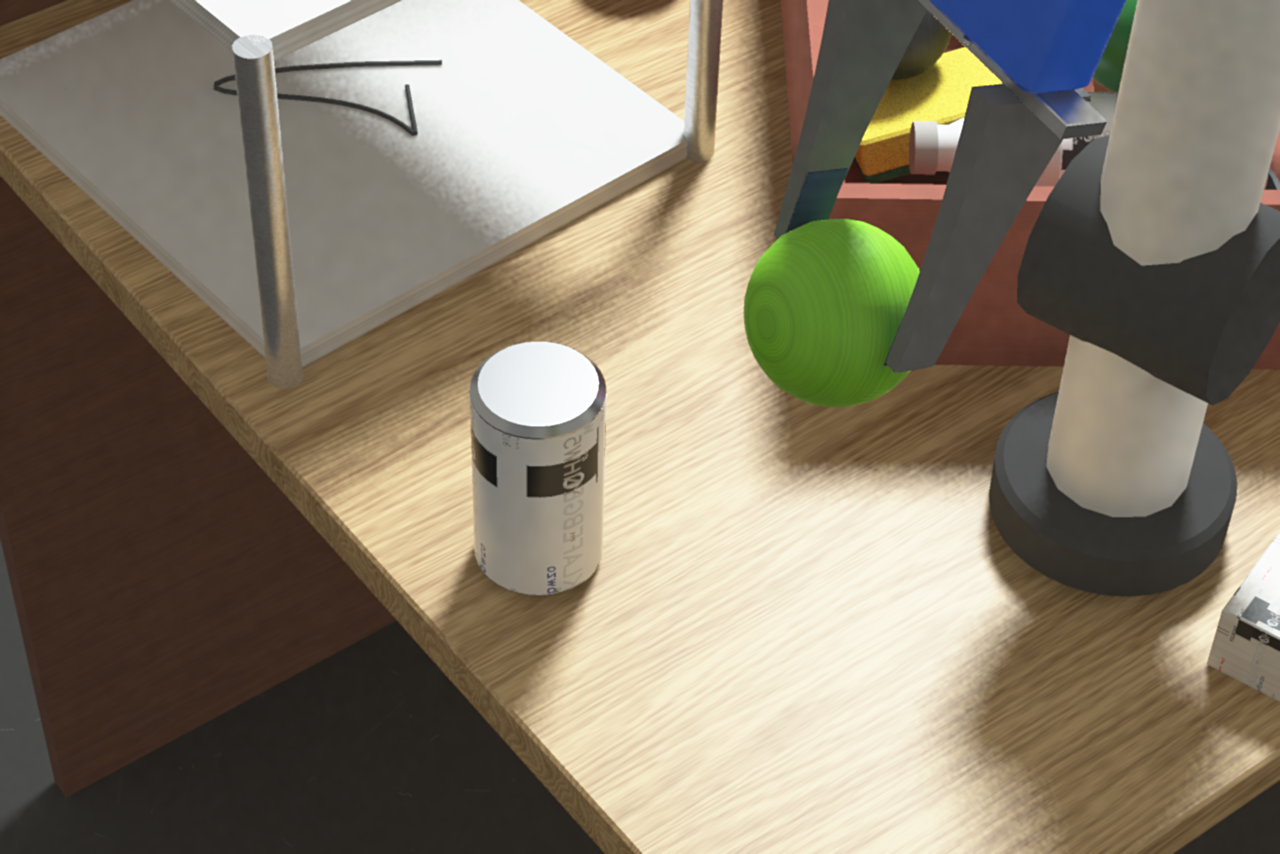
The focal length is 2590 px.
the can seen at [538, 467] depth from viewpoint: 4.1 ft
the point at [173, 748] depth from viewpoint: 7.2 ft
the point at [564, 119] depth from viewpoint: 5.1 ft
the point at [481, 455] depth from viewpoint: 4.1 ft
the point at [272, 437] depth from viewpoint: 4.5 ft
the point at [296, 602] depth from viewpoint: 7.2 ft
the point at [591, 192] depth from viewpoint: 5.0 ft
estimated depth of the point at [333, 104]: 5.1 ft
